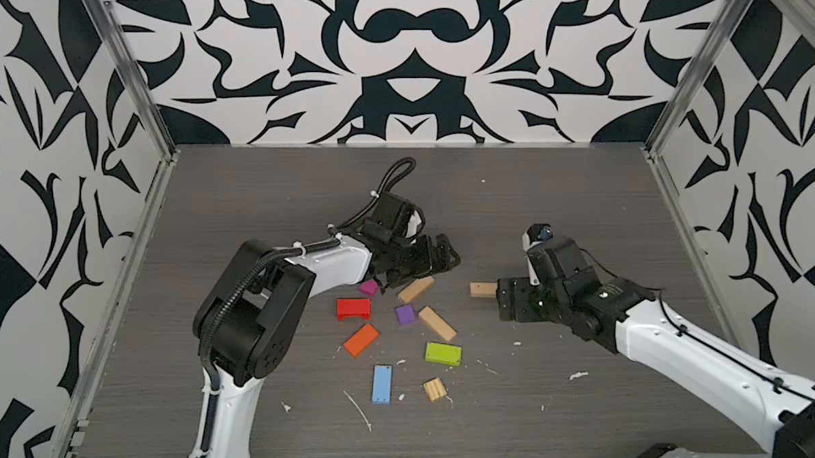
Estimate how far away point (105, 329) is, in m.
0.995
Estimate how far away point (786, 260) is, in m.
0.873
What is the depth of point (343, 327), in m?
0.939
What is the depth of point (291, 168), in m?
1.237
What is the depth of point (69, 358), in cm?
91.0
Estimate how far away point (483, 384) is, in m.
0.884
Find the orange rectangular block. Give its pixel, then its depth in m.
(367, 334), 0.922 m
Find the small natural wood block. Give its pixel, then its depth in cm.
(435, 389), 86.0 cm
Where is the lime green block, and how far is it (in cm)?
(438, 353), 90.0 cm
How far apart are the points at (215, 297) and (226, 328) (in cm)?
3.9
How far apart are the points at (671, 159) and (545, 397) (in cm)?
72.3
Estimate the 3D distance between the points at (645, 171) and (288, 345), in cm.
98.9
